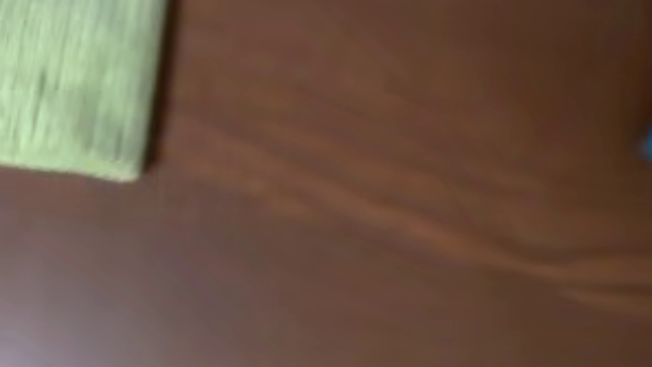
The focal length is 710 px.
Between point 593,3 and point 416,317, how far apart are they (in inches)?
8.99

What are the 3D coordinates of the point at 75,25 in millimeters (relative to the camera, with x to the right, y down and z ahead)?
(-149, -94, 417)

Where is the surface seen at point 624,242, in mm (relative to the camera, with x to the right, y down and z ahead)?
(181, 36, 441)

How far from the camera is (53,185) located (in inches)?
16.23

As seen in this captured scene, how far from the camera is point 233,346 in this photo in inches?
16.13

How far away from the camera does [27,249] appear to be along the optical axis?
405 mm

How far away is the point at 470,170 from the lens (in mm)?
438

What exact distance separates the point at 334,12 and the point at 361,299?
176 mm

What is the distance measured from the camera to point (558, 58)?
1.488 feet

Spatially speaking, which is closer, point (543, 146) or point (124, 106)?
point (124, 106)

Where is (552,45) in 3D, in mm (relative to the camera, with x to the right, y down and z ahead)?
(141, -86, 454)

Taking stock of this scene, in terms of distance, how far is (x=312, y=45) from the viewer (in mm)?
439

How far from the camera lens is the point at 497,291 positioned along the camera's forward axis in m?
0.429

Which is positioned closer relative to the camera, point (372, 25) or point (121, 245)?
point (121, 245)

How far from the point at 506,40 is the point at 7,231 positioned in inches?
12.71

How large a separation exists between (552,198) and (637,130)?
0.232 ft

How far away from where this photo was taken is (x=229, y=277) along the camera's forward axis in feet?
1.360

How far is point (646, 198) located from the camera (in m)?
0.446

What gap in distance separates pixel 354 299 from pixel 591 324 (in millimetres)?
144

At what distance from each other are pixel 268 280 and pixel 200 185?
69mm
